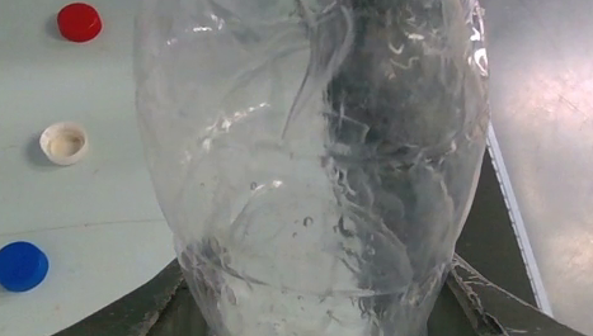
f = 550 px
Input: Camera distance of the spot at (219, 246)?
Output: about 9 centimeters
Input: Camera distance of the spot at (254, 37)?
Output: about 8 centimeters
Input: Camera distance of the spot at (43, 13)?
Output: about 46 centimeters
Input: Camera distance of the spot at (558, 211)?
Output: about 41 centimeters
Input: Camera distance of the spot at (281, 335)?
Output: about 9 centimeters
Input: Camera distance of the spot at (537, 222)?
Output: about 41 centimeters
